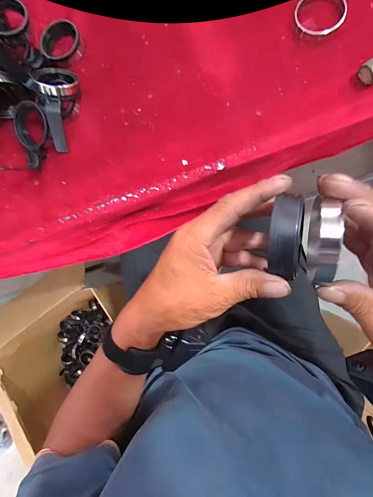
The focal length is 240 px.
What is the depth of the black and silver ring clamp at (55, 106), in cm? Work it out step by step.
Edge pixels: (48, 68), (67, 153)
True size ≈ 14.5 cm
Size in pixels = √((67 - 48)² + (153 - 68)²) = 87 px
Distance = focal length · true size / size in pixels = 240 · 14.5 / 87 = 40.0 cm
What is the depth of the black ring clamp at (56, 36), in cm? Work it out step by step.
Edge pixels: (60, 20), (60, 62)
True size ≈ 7.5 cm
Size in pixels = 62 - 20 = 42 px
Distance = focal length · true size / size in pixels = 240 · 7.5 / 42 = 42.9 cm
